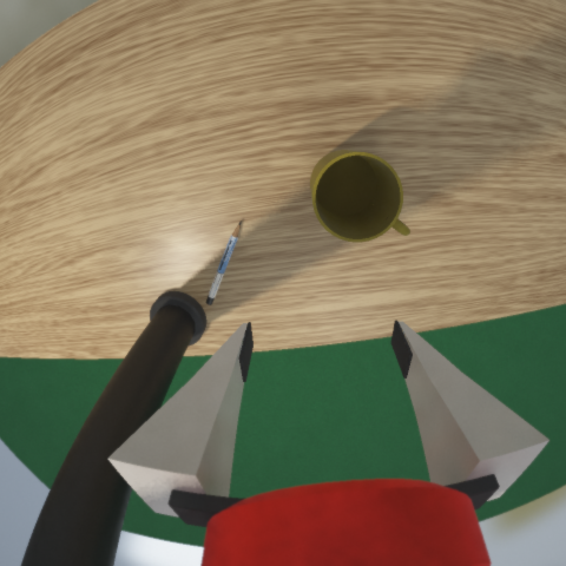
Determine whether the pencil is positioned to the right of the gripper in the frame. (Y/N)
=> N.
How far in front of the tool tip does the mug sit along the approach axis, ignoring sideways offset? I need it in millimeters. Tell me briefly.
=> Around 247 millimeters to go.
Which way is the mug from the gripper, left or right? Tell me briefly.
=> Right.
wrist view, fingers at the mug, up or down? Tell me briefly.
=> Up, as the camera sees it.
